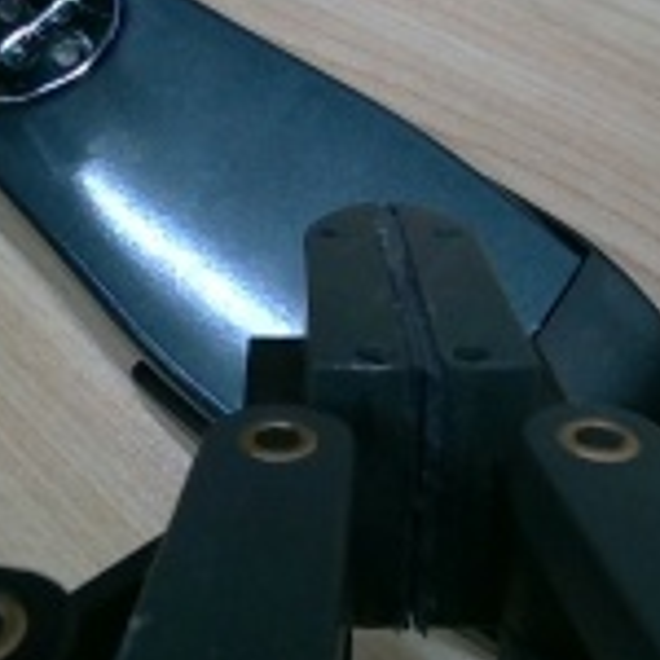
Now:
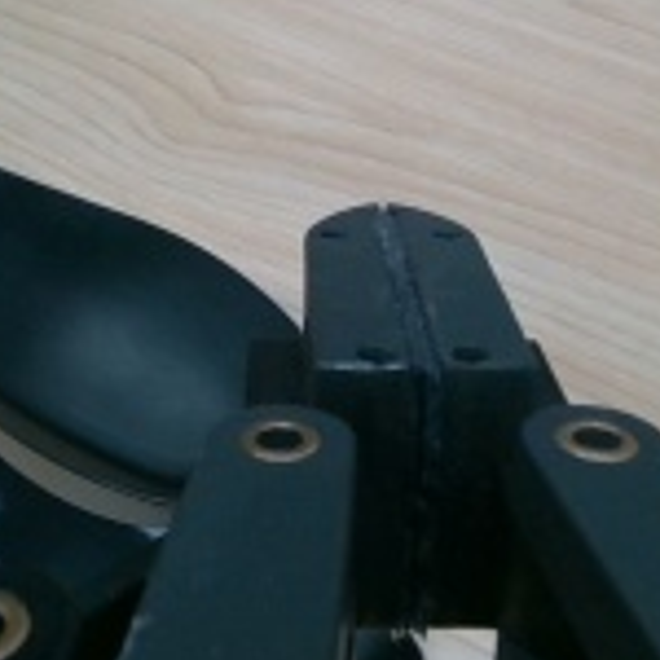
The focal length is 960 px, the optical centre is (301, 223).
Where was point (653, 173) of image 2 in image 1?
out of view
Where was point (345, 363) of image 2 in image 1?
on the gripper
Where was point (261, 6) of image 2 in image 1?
out of view
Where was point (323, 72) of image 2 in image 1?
out of view
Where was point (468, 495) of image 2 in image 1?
on the gripper
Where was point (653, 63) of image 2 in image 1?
out of view
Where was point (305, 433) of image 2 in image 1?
on the gripper
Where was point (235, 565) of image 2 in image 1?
on the gripper
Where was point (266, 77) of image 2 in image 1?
out of view
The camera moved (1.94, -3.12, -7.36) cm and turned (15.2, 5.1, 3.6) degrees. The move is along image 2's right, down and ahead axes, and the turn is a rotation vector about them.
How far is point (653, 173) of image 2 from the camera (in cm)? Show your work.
Match in image 1: out of view, so can't triangulate
Estimated depth ≈ 27.5 cm
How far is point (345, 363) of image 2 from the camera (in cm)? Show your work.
Match in image 1: it moves with the camera, so can't triangulate
Estimated depth ≈ 6.4 cm
